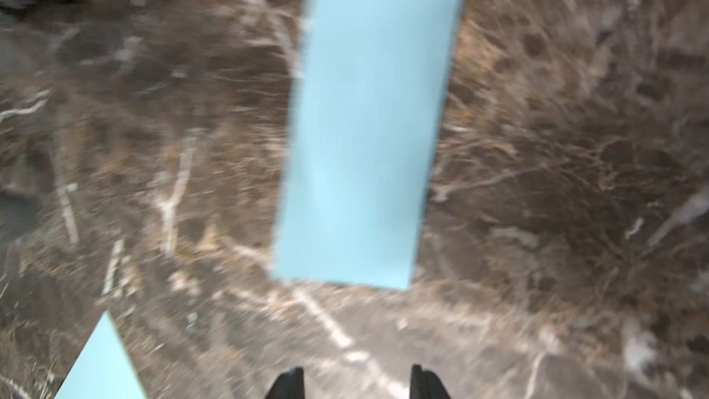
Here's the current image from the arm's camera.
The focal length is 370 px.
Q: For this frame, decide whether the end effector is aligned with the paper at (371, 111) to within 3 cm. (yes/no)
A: No.
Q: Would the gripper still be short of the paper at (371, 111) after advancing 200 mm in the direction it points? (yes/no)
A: No.
